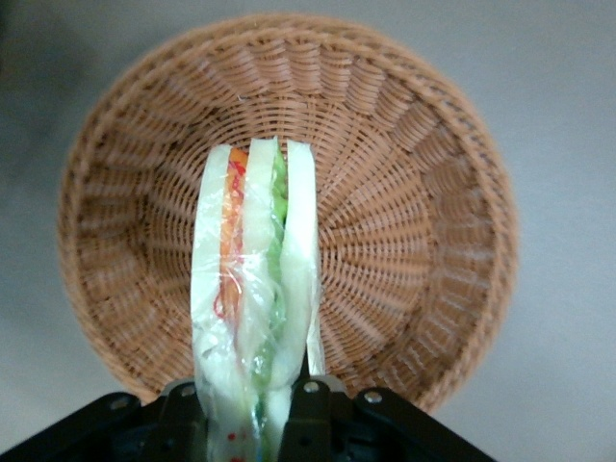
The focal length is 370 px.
[request] At what distance from the camera does pixel [558, 71] appear, in centimeters?
[reply] Around 25.4 cm
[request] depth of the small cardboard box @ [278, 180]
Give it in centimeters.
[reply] Not visible
[request] Give a pixel on the round reddish-brown wicker basket, and its distance along the optical axis in centimeters.
[reply] [415, 241], 27.2 cm
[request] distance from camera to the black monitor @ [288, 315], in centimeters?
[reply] Black monitor not found
